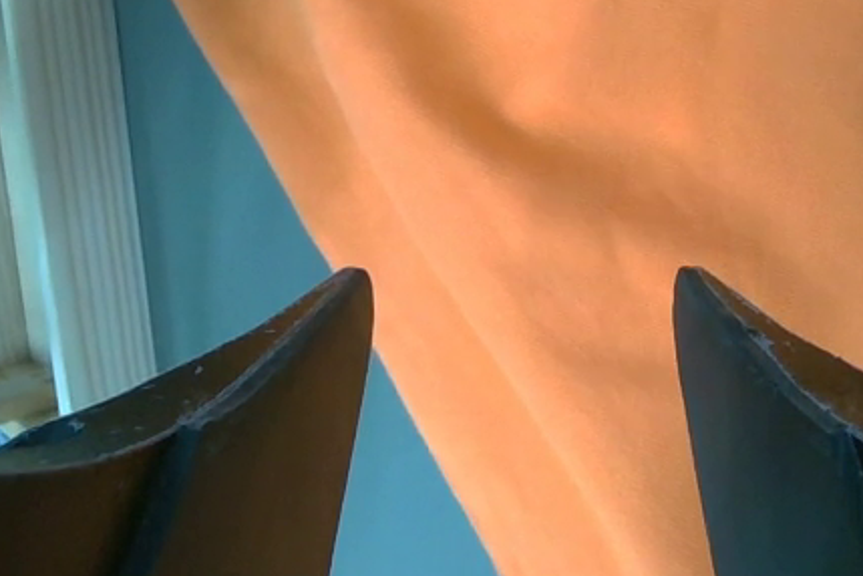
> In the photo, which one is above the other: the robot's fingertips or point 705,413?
The robot's fingertips
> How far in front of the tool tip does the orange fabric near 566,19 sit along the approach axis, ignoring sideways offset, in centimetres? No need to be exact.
9
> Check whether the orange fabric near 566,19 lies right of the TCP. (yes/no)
Yes
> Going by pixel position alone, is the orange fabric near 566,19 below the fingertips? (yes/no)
No
